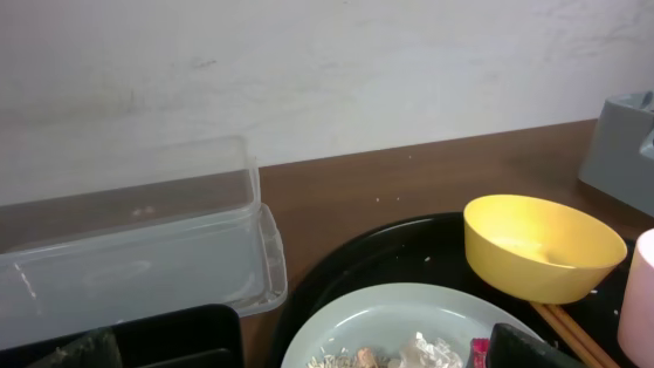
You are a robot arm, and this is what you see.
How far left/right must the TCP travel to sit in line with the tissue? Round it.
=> right: 4 in
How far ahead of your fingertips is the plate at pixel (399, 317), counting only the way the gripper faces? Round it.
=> 7 in
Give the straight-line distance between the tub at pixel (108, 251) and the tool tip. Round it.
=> 9 in
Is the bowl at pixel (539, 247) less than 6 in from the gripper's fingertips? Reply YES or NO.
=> NO
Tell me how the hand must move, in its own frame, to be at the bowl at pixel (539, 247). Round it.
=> right: 9 in, then down: 5 in, then forward: 9 in
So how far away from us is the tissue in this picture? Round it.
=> 11 in
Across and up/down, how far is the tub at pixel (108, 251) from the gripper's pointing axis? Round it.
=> left: 6 in, then down: 3 in
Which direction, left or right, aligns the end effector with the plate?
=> right
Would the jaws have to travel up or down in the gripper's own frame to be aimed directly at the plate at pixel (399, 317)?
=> down
